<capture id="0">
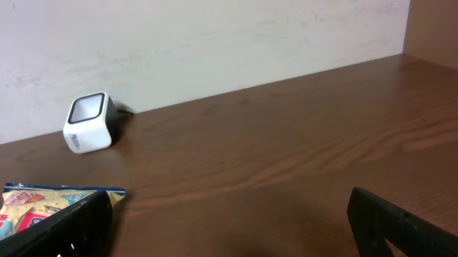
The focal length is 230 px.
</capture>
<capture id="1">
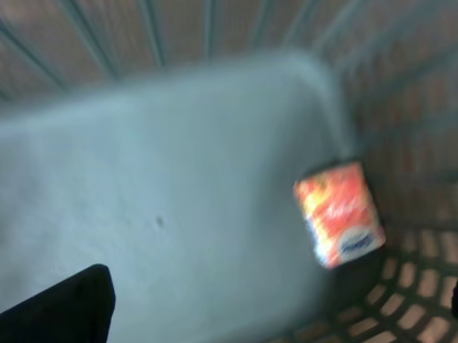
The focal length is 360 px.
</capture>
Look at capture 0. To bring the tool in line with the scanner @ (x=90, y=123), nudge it left.
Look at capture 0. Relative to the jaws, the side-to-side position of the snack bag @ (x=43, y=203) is 209 mm to the left.
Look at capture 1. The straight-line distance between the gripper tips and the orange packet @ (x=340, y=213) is 205 mm.
